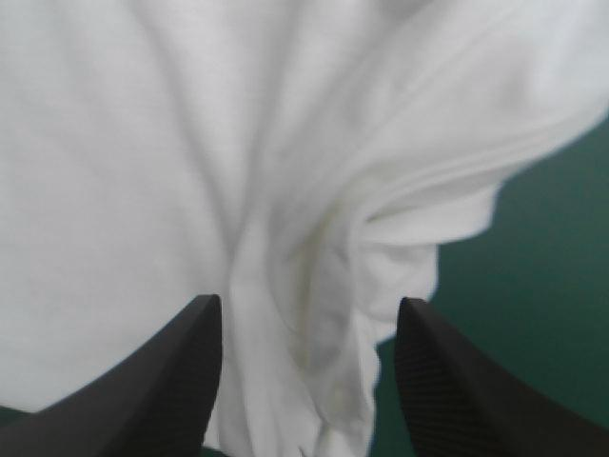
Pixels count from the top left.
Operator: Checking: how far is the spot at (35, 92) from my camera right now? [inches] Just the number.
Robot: 6.8
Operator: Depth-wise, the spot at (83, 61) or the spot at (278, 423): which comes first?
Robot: spot at (83, 61)
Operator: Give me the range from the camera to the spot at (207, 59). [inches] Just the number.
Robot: 6.4
